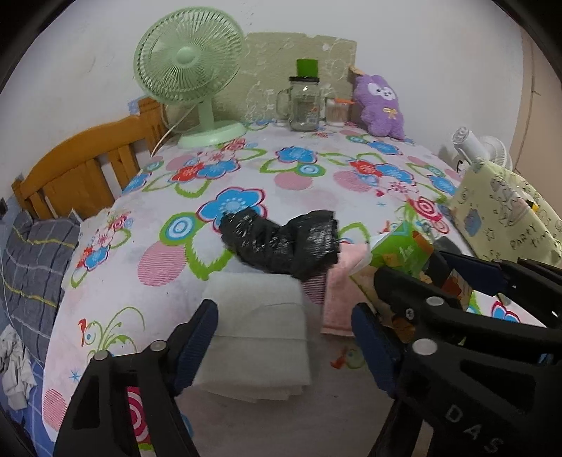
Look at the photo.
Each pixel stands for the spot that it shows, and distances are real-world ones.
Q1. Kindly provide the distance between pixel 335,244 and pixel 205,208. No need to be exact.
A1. 17 centimetres

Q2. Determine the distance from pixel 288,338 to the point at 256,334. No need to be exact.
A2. 2 centimetres

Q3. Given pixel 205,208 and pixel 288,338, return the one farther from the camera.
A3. pixel 205,208

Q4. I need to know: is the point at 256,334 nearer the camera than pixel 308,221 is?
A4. yes

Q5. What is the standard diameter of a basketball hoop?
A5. A standard basketball hoop has an inner diameter of 18 inches, or about 46 centimetres.

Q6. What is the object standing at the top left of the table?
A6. A pale green fan

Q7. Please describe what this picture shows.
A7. A black robotic gripper reaches over a table with a colourful cloth, on which various household items are arranged, with a wooden chair to the left.

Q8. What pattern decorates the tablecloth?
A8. The tablecloth has a pattern of colourful flowers, dots and green curling stems on a white background.

